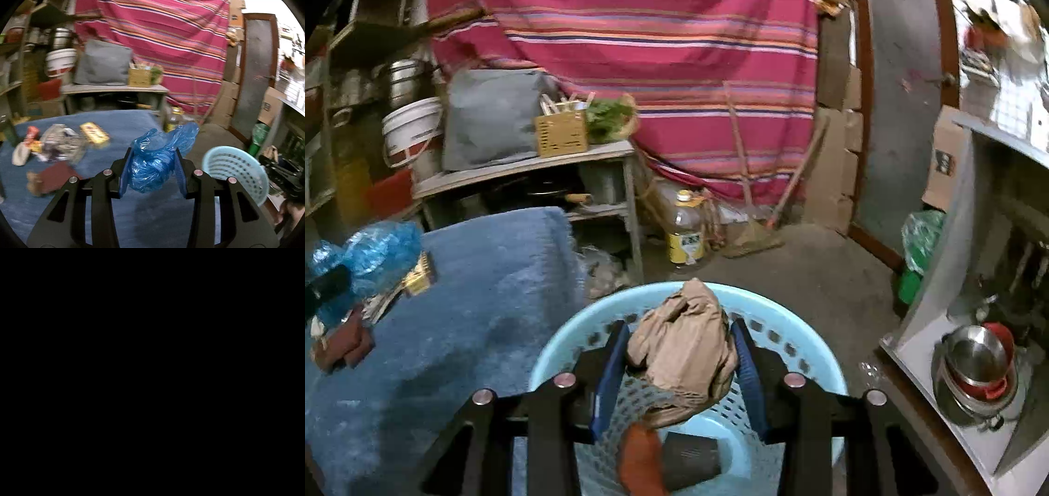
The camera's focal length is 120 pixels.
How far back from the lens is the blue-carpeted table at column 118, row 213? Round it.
The depth is 15 centimeters.
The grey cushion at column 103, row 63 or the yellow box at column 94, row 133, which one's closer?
The yellow box is closer.
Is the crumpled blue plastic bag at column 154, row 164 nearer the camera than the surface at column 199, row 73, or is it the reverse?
The crumpled blue plastic bag at column 154, row 164, by the look of it.
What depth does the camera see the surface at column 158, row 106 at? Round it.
The surface at column 158, row 106 sits about 93 centimeters away.
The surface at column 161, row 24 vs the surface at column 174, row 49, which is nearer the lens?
Closer: the surface at column 161, row 24
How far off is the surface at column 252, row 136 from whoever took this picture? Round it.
The camera is 113 centimeters from the surface at column 252, row 136.
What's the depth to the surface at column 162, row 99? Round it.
It's roughly 88 centimeters from the lens.
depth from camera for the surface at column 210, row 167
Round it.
Around 36 centimeters.
